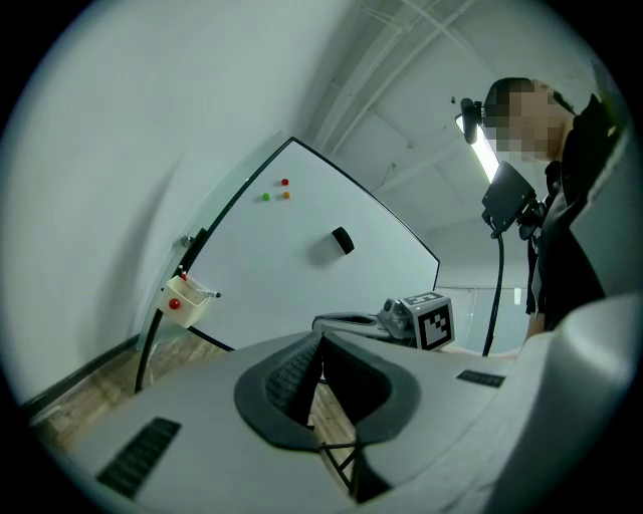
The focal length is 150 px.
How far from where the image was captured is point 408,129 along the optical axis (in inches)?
65.18

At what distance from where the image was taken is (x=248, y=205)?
1.657 feet

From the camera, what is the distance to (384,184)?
106.88 inches

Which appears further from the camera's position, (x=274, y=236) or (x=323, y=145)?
(x=323, y=145)

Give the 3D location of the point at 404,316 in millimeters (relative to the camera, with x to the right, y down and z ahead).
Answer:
(116, 85, 186)

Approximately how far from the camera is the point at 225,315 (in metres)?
0.43

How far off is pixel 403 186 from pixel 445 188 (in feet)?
2.60

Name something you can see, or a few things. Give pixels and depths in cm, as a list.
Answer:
- whiteboard (300, 270): 54.8 cm

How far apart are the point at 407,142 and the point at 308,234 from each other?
2537 millimetres

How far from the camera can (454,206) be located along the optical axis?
2324 mm

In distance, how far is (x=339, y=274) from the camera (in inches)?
23.74

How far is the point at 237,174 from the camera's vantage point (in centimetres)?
115.9

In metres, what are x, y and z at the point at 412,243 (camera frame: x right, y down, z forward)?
(0.533, -0.071, 0.800)

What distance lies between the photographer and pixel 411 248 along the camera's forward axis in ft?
2.60

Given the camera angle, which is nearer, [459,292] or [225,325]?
[225,325]

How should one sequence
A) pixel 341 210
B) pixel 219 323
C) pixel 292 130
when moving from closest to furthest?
pixel 219 323
pixel 341 210
pixel 292 130

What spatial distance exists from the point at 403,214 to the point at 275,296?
3.61 meters

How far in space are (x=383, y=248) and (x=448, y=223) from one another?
3374 mm
